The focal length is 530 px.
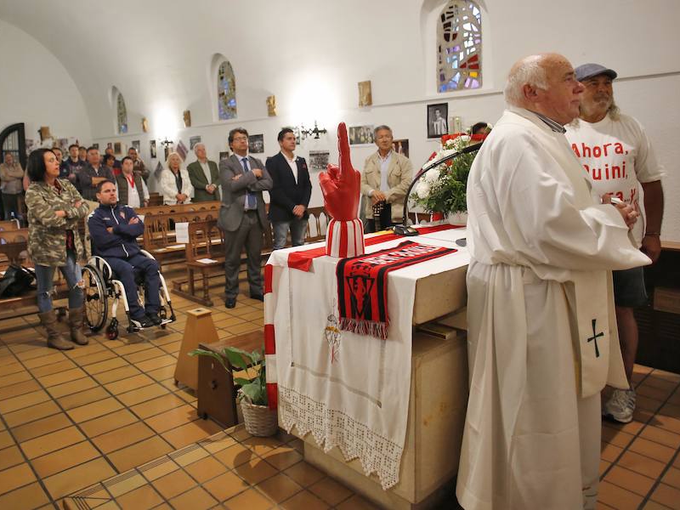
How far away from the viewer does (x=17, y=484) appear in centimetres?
261

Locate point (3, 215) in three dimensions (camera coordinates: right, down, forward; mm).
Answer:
(-8601, -1011, 13572)

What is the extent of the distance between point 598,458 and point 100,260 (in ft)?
13.9

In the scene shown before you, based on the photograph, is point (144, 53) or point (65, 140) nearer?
point (144, 53)

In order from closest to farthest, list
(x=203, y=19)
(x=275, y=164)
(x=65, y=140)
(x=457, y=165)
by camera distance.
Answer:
(x=457, y=165) < (x=275, y=164) < (x=203, y=19) < (x=65, y=140)

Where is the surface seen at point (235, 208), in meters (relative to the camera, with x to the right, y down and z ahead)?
(-1.09, -0.48, 5.57)

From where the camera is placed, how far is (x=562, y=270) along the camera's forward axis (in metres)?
1.80

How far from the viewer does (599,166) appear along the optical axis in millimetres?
2802

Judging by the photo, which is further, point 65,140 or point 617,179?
point 65,140

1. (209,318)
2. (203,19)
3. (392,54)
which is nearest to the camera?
(209,318)

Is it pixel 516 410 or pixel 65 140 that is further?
pixel 65 140

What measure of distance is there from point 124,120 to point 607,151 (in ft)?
44.0

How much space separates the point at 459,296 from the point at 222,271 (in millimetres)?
5226

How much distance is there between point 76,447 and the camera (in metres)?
2.95

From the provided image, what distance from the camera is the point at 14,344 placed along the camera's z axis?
482 cm

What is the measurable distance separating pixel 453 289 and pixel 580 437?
2.46 ft

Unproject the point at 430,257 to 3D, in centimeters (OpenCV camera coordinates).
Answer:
(37, 1, 219)

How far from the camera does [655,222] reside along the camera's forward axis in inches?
120

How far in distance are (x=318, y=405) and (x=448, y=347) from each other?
636mm

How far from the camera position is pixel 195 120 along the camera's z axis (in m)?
11.1

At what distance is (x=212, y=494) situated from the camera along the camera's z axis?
7.60 feet

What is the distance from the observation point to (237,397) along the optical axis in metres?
2.90

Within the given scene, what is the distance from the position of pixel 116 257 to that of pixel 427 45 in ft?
14.5
